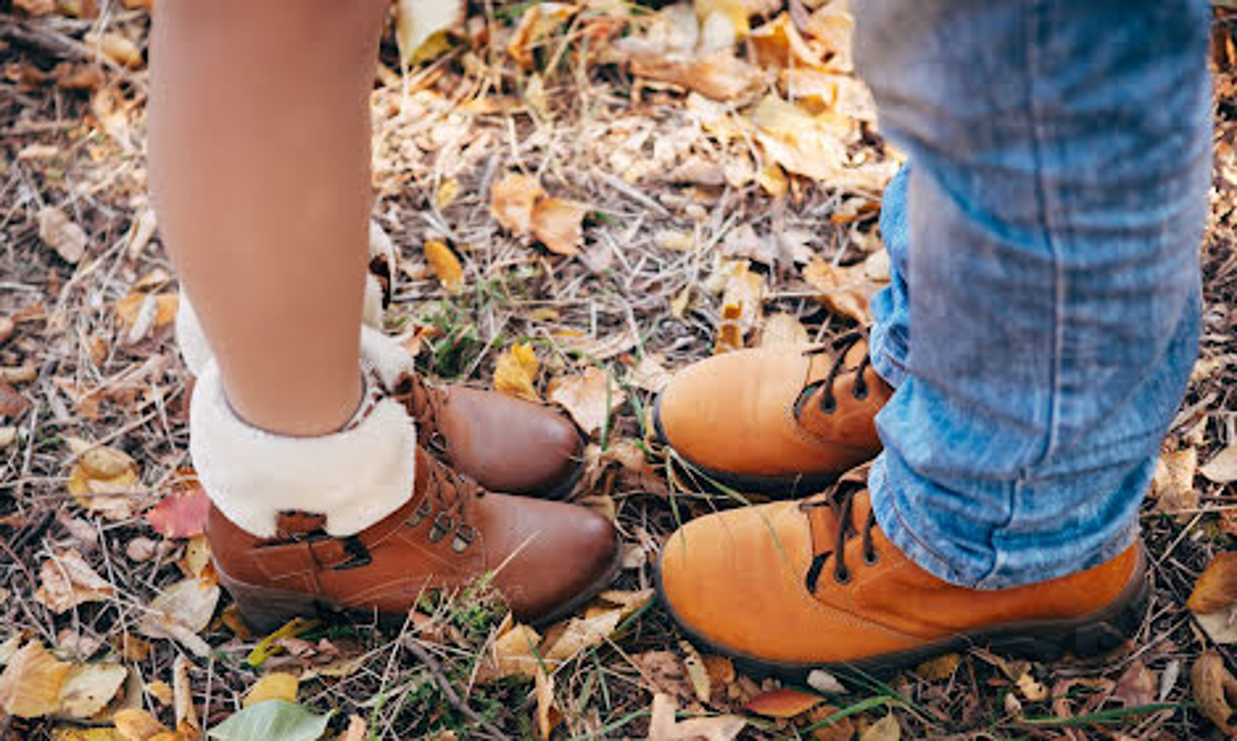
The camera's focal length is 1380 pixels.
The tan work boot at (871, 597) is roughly 0.107 m across.
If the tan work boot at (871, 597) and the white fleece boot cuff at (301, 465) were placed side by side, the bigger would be the tan work boot.
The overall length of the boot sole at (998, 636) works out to 0.265 m.
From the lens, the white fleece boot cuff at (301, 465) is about 0.743 m away.
